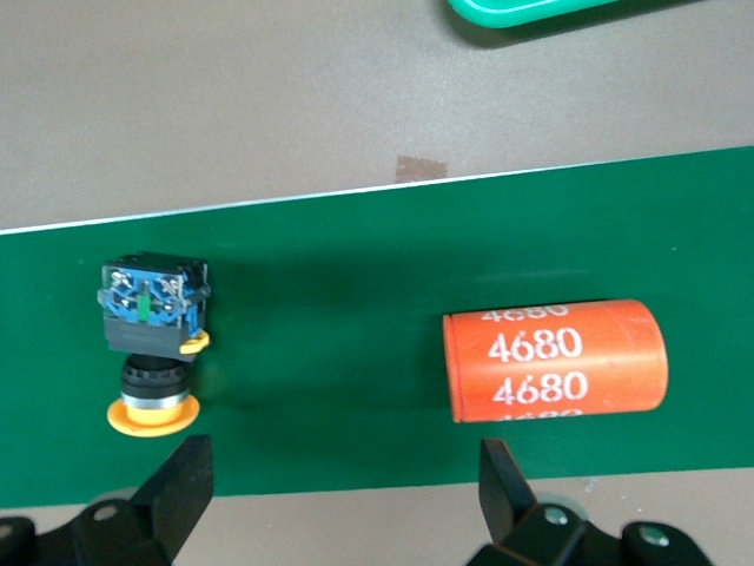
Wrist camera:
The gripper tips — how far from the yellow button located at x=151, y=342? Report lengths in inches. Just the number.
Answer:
4.0
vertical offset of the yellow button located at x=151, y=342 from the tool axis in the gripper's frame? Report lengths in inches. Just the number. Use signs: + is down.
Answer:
-1.2
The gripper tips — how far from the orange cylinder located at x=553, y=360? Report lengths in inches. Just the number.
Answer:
3.3
